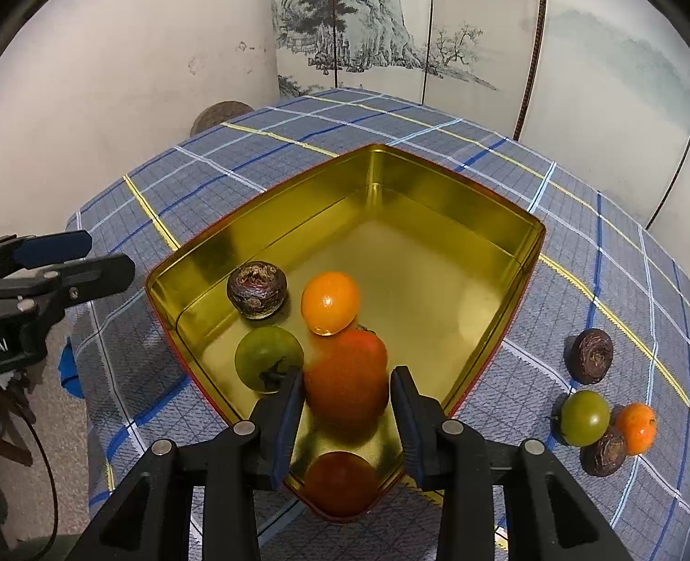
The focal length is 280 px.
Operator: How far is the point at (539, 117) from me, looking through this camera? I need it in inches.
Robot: 22.2 in
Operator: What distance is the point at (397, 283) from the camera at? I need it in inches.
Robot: 7.9 in
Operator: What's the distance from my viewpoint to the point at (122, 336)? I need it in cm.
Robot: 17.2 cm
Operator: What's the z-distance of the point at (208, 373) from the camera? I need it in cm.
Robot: 15.6 cm
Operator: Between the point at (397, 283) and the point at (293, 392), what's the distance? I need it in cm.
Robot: 12.5 cm
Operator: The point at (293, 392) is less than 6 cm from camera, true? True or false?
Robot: false
